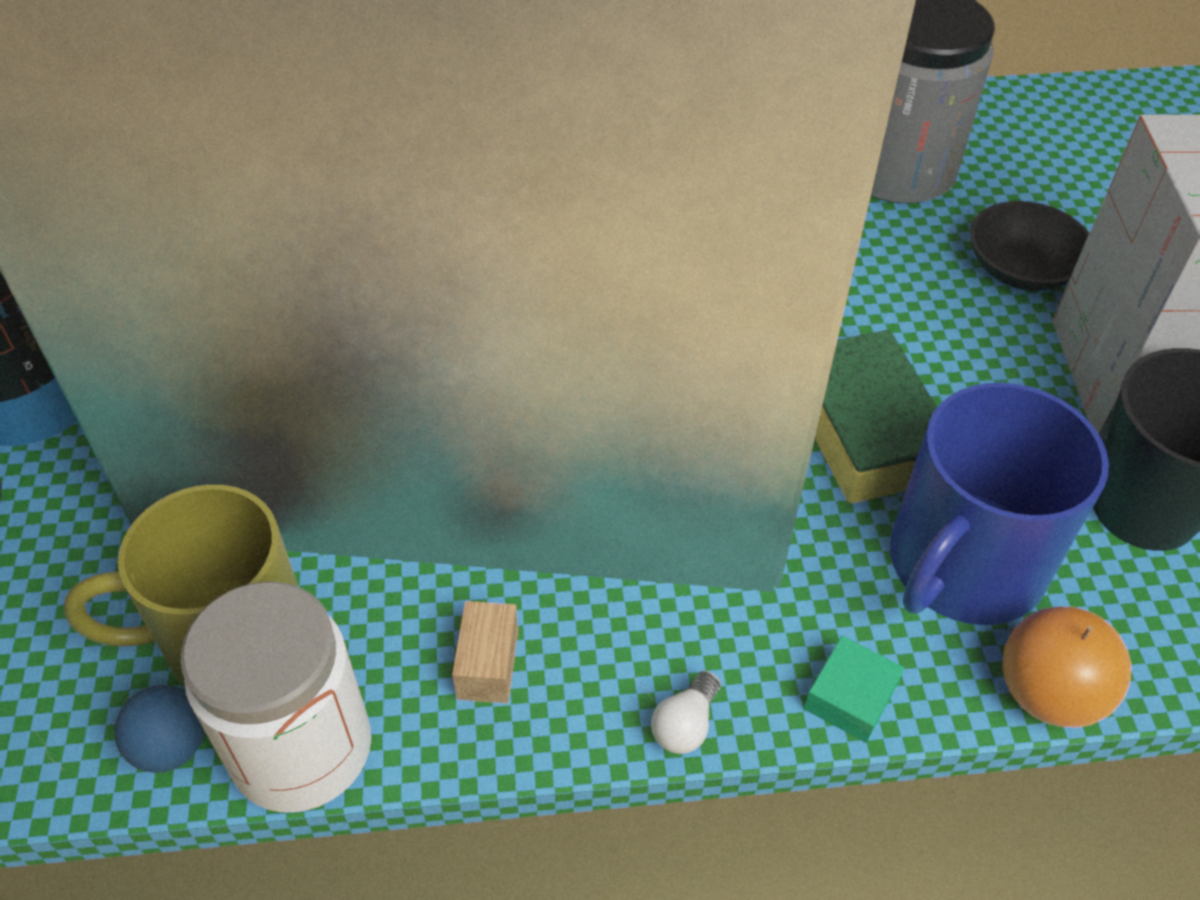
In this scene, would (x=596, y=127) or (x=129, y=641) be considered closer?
(x=596, y=127)

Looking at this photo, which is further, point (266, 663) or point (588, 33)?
point (266, 663)

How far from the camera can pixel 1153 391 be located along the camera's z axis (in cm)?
69.2

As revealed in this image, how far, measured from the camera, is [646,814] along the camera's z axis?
1.246m

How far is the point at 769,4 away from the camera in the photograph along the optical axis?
40.2 centimetres

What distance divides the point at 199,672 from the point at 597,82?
0.993 ft

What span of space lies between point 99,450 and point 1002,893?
0.977 metres

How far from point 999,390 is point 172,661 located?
458mm

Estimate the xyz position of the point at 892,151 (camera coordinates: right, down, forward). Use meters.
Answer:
(0.209, -0.213, 0.856)

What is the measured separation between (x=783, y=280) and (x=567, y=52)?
13.4 centimetres

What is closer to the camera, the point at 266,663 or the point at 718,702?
the point at 266,663

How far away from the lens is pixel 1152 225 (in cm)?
67.5

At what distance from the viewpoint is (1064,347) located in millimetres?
798

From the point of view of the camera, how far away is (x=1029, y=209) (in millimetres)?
857

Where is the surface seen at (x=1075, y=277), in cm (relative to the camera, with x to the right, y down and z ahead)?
(30.9, -11.2, 77.9)

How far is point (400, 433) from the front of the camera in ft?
1.971

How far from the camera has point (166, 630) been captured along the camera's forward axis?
1.913 ft
